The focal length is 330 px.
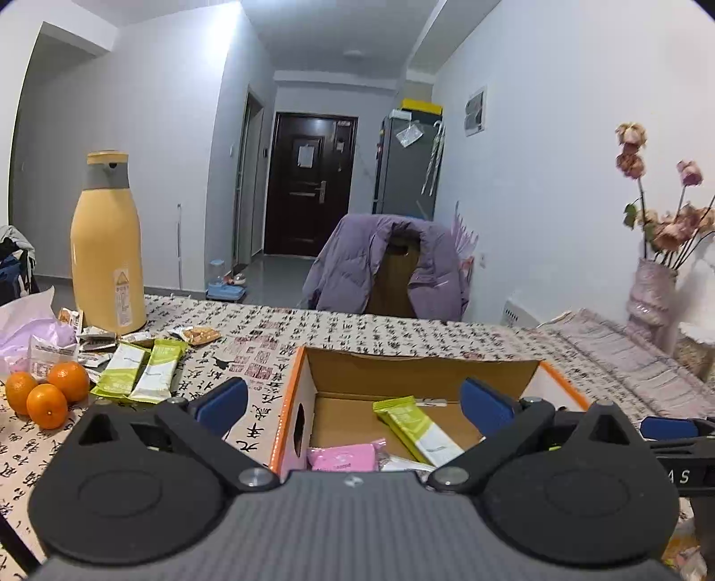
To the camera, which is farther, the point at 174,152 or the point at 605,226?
the point at 174,152

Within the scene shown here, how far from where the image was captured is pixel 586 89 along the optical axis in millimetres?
898

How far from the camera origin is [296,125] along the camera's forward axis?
4.259 meters

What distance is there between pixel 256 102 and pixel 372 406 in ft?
13.082

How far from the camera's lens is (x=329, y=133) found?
4336 millimetres

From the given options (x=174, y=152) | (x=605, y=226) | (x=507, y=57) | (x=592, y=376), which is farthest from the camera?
(x=174, y=152)

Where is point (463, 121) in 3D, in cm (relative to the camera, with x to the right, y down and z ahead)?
(86.2, -140.9, 230.7)

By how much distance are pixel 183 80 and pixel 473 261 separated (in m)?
2.714

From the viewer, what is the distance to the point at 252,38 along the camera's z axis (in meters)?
2.536

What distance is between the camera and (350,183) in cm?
457.7

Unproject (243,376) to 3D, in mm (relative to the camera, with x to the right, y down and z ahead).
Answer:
(-152, 106, 431)

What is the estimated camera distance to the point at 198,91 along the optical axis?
2137mm

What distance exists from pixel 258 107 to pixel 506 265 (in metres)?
3.447

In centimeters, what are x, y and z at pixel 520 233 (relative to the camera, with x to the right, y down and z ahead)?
(83.3, -32.8, 151.5)

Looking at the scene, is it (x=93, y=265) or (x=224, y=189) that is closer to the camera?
(x=93, y=265)

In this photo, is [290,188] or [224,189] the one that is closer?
[224,189]

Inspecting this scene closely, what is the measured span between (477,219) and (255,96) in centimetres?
285.4

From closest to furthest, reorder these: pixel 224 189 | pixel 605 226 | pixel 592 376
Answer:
pixel 592 376 → pixel 605 226 → pixel 224 189

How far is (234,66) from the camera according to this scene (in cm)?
234.7

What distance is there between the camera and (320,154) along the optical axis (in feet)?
14.530

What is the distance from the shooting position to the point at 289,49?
3112 millimetres

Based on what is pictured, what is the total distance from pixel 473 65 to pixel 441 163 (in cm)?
102.7

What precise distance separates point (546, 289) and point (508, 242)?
448mm
